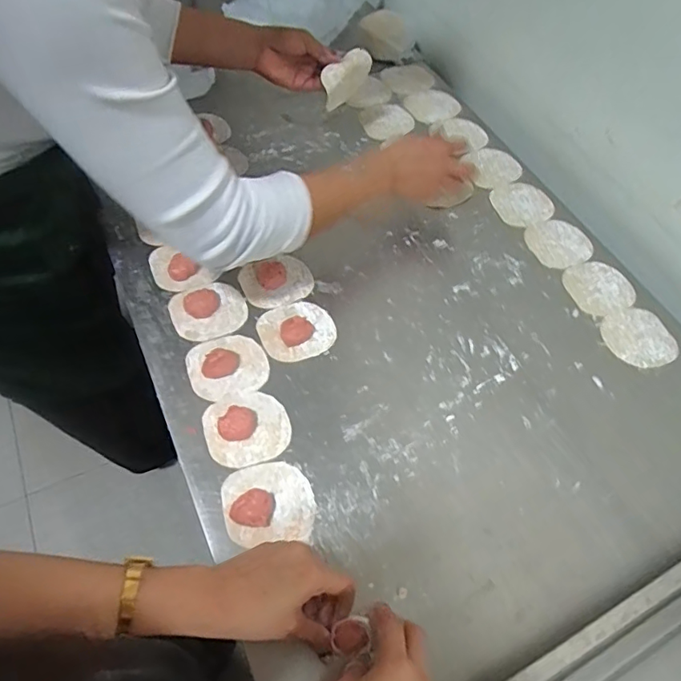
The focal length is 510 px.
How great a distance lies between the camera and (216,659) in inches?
42.59

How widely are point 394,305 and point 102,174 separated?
355mm

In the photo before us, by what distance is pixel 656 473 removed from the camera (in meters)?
0.53

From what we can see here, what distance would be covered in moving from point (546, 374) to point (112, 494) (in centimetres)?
113.8

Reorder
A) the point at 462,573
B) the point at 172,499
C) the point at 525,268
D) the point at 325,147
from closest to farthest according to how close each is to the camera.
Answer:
the point at 462,573
the point at 525,268
the point at 325,147
the point at 172,499

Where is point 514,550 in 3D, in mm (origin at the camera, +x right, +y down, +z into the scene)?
(166, 200, 488)

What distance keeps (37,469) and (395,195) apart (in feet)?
3.83

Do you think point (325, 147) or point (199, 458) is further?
point (325, 147)

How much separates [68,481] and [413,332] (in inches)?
42.91

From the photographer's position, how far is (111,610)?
1.140ft

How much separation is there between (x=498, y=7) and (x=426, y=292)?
71.7 centimetres

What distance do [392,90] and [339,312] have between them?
445 millimetres

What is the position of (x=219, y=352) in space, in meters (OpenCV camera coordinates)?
(-0.133, 0.013, 0.561)

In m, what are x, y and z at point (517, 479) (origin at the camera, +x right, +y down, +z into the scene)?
(0.182, 0.143, 0.524)

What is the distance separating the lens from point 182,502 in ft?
4.28

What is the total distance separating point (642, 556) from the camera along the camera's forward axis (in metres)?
0.50

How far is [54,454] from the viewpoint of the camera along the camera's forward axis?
4.204 ft

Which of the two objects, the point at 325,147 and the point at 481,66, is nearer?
the point at 325,147

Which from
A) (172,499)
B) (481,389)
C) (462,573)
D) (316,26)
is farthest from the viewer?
(172,499)

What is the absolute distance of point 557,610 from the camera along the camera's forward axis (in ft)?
1.54

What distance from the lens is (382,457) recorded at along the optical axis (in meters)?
0.53

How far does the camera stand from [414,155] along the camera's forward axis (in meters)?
0.60

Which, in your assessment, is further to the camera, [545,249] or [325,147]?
[325,147]
